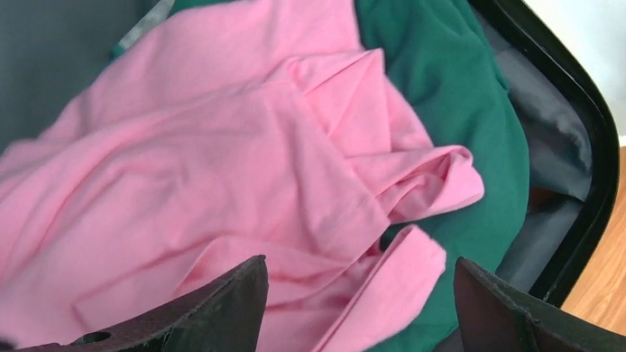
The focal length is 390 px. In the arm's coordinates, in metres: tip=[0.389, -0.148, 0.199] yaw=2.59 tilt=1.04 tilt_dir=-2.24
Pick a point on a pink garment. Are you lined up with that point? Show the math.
Pink garment: pixel (240, 148)
Going straight down, the gripper lands at: (335, 268)
Error right in the image ≈ -0.054 m
Error up in the image ≈ 0.064 m
Image right, in the arm's axes = (cos(yaw), sin(yaw)) = (cos(2.59), sin(2.59)) = (-0.852, 0.524)
Image up, in the arm's axes = (-sin(yaw), cos(yaw)) = (-0.524, -0.852)
Move = error right · image right + error up · image up = -0.054 · (-0.852, 0.524) + 0.064 · (-0.524, -0.852) = (0.012, -0.083) m
Goal = tip + move = (0.389, -0.148) + (0.012, -0.083) = (0.401, -0.231) m
Length of the move = √(0.012² + (-0.083)²) = 0.084 m
Lined up (within 0.02 m)? 0.084 ≥ 0.02, so no
